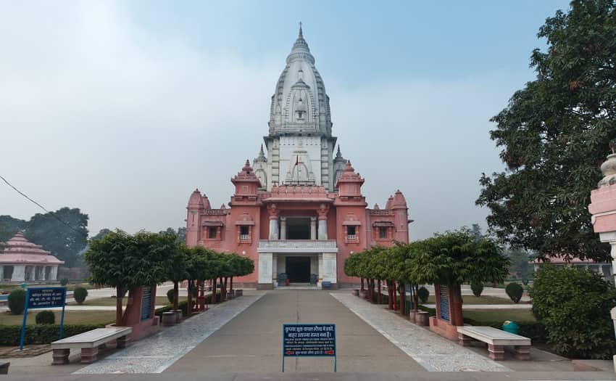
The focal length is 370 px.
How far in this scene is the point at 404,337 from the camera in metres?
11.6

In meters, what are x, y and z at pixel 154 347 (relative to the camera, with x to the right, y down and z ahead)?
(-4.19, 4.30, 10.18)

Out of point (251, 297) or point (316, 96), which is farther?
point (316, 96)

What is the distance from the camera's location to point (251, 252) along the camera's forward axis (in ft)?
124

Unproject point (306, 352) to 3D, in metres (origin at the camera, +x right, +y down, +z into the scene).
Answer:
(-0.03, 3.08, 7.09)

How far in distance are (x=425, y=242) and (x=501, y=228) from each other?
21.4 ft

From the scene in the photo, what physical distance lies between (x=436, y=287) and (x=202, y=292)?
1184cm

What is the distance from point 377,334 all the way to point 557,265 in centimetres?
566

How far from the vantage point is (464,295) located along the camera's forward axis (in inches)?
1167

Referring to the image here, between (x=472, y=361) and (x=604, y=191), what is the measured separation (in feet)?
15.1

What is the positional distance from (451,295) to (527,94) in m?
8.91

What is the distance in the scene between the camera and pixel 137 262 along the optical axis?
1092cm

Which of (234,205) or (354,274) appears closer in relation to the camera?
(354,274)

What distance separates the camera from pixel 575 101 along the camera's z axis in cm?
1190

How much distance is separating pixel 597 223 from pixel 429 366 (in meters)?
4.62

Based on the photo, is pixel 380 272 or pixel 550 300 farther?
pixel 380 272

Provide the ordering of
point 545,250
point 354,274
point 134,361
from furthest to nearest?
point 354,274
point 545,250
point 134,361

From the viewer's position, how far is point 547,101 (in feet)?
41.5

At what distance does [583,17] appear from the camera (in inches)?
480

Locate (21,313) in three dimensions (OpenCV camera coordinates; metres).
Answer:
(-14.73, 6.30, 19.12)

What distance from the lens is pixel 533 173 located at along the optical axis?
1316 centimetres

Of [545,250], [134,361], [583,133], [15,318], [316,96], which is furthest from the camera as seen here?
[316,96]

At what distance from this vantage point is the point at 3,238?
6050 cm
